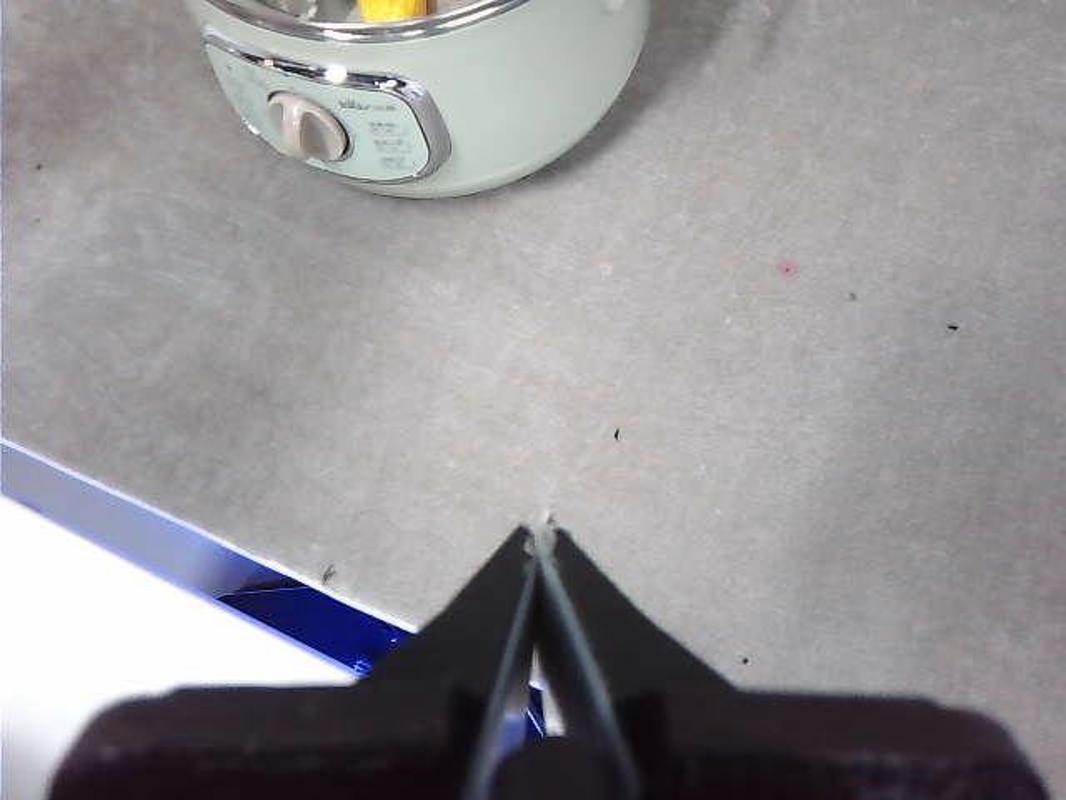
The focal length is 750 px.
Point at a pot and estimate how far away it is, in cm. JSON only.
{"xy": [435, 85], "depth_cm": 33.7}
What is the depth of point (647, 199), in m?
0.432
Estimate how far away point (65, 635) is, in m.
0.399
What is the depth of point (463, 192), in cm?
41.4
